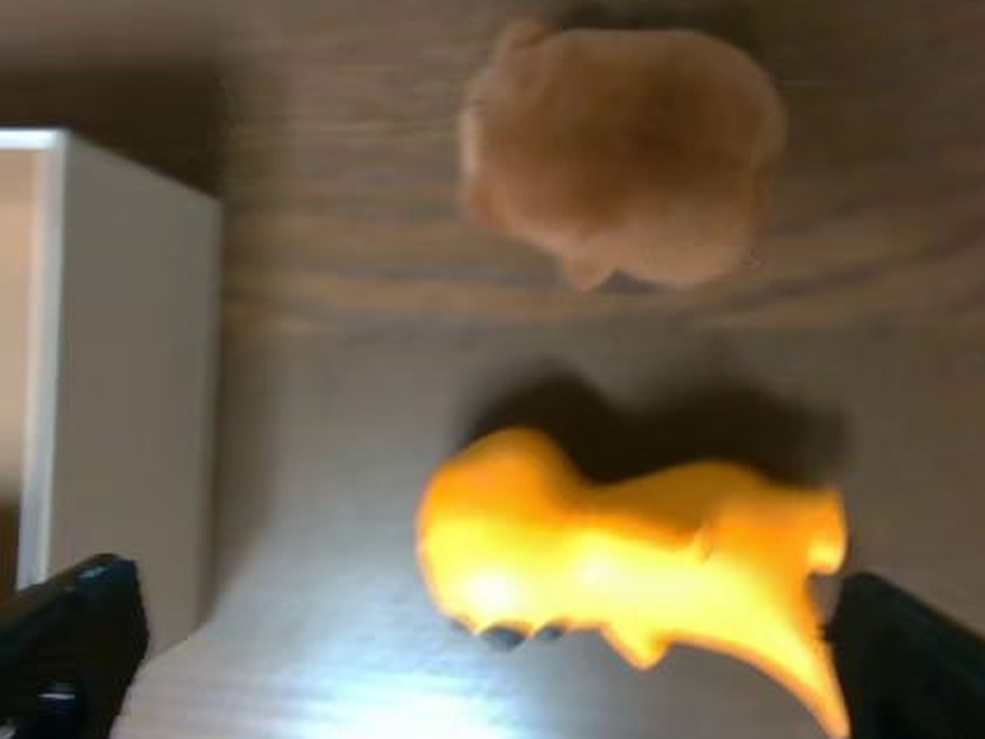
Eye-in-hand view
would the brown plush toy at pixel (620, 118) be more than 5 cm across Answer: yes
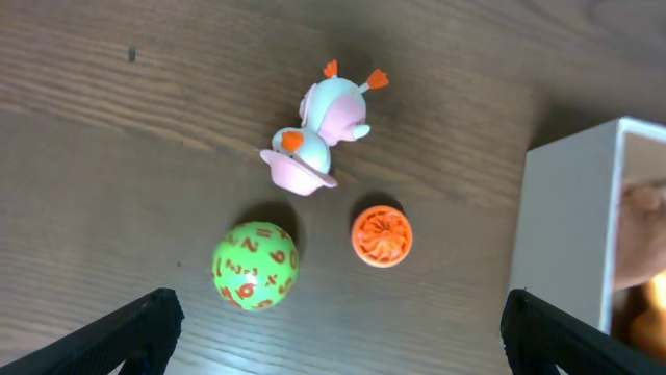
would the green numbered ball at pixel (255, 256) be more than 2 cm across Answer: yes
